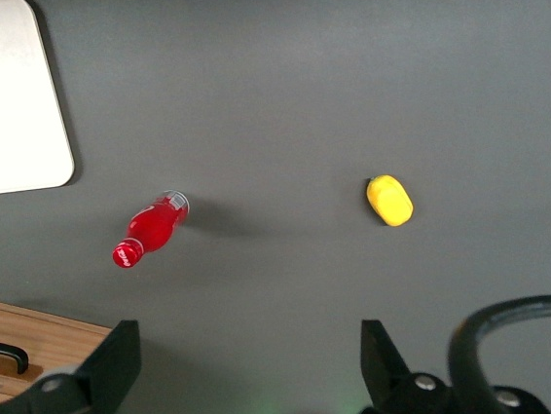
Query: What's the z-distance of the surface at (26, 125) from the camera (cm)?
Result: The camera is 53.3 cm from the surface at (26, 125).
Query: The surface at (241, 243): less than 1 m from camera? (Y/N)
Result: Y
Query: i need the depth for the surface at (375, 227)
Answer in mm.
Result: About 586 mm.
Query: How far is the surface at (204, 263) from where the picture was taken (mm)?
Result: 598 mm from the camera.
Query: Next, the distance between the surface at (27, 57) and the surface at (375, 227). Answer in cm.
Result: They're about 56.0 cm apart.
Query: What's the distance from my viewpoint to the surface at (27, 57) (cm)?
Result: It's 50.8 cm away.
